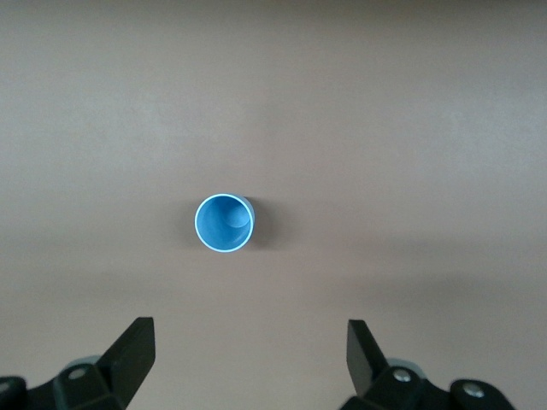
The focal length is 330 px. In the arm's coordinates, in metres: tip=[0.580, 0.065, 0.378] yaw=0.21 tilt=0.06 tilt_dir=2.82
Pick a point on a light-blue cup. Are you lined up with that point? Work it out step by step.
Light-blue cup: pixel (225, 217)
Where the gripper would land: (279, 223)
Offset right in the picture: about -0.090 m
Offset up in the picture: about 0.011 m
Picture right, in the arm's axes = (cos(yaw), sin(yaw)) = (cos(0.21), sin(0.21)) = (0.978, 0.208)
Picture up, in the arm's axes = (-sin(yaw), cos(yaw)) = (-0.208, 0.978)
Move = offset right * picture right + offset up * picture up = -0.090 * (0.978, 0.208) + 0.011 * (-0.208, 0.978) = (-0.090, -0.008) m
Target = tip + move = (0.580, 0.065) + (-0.090, -0.008) = (0.490, 0.057) m
Length of the move = sqrt((-0.090)^2 + (-0.008)^2) = 0.090 m
Lined up (within 0.02 m)? 0.090 >= 0.02, so no
